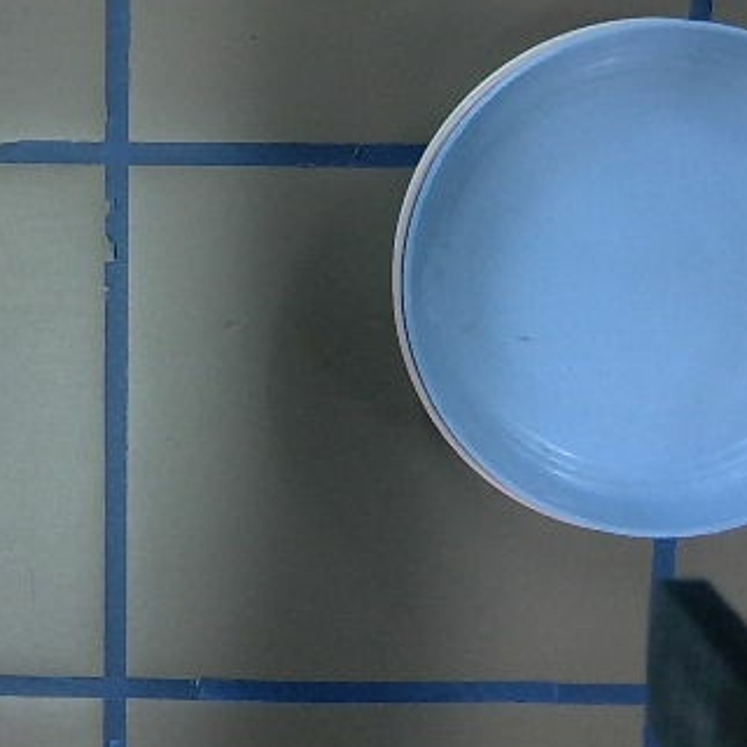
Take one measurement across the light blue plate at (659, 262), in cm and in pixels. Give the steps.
True span ≈ 20.7 cm
Edges: (605, 528), (712, 23)
Span in the image = √((712 - 605)² + (528 - 23)²) = 516 px
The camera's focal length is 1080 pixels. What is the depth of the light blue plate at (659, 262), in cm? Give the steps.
Depth = focal length × true span / span in the image = 1080 × 20.7 / 516 = 43.3 cm
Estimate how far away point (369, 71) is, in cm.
45.4
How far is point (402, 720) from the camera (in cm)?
48.8
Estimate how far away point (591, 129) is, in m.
0.448
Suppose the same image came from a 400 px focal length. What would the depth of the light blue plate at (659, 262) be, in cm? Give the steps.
Depth = focal length × true span / span in the image = 400 × 20.7 / 516 = 16.0 cm
